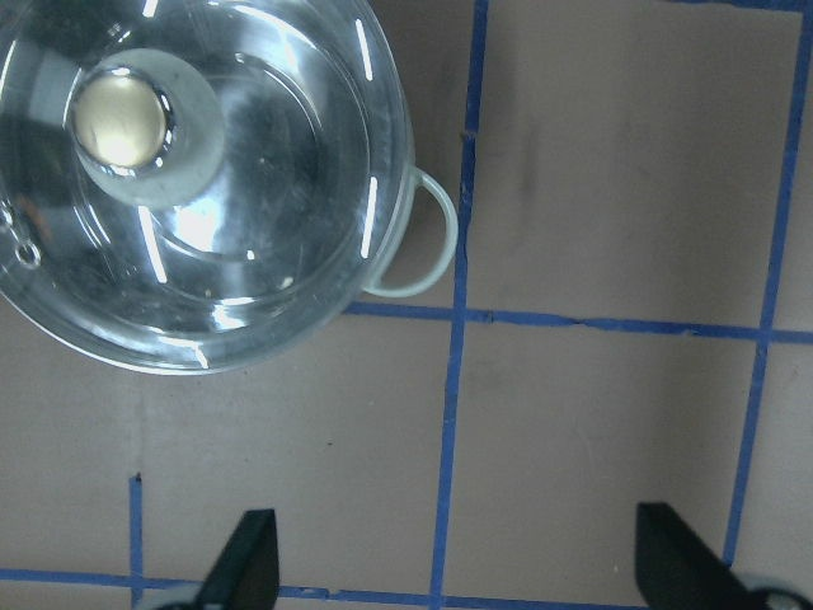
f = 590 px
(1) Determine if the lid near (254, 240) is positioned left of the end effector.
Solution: Yes.
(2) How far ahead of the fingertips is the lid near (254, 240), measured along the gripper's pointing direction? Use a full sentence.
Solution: Along the gripper's pointing direction, the lid near (254, 240) lies ahead of the fingertips by 24.3 centimeters.
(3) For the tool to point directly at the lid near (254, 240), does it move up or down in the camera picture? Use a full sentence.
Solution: To point straight at the lid near (254, 240), the robot's hand shifts in its camera picture up.
